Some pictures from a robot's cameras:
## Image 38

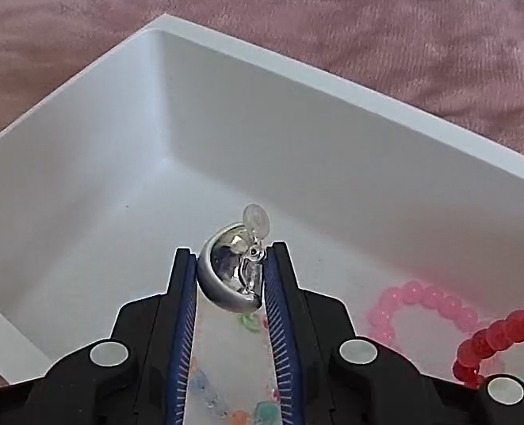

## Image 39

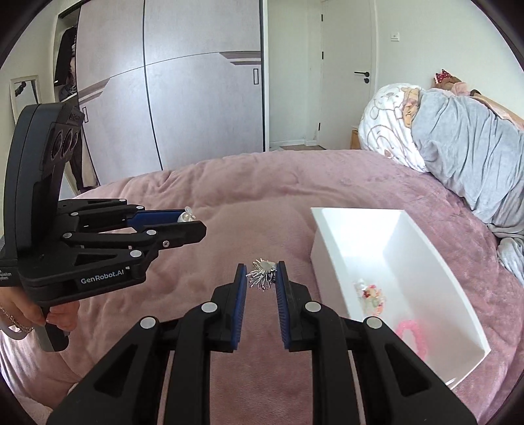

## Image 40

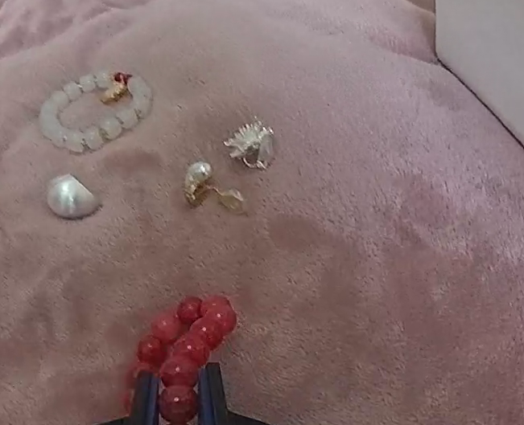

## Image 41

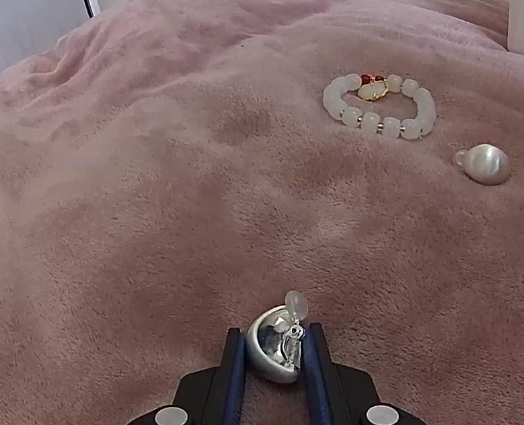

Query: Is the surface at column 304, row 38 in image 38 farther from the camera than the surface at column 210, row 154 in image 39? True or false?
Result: false
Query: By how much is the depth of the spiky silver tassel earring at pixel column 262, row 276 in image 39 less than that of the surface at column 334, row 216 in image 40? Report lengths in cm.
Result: 6.2 centimeters
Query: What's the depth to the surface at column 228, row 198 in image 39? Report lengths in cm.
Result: 43.4 centimeters
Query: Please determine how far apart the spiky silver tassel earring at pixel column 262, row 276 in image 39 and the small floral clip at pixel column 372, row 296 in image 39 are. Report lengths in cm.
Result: 23.7 centimeters
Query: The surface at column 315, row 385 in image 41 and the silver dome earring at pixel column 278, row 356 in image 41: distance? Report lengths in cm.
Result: 2.1 centimeters
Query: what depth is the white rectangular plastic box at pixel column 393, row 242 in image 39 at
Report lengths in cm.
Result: 30.7 centimeters
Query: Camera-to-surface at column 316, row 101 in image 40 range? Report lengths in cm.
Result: 23.2 centimeters
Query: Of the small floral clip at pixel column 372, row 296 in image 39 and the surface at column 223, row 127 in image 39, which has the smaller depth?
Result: the small floral clip at pixel column 372, row 296 in image 39
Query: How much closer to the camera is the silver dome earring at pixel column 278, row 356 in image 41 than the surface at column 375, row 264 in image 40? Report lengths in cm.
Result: 5.4 centimeters
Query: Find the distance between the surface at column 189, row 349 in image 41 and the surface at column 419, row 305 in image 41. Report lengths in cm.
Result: 7.5 centimeters
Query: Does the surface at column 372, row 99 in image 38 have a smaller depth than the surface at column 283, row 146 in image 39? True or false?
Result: true
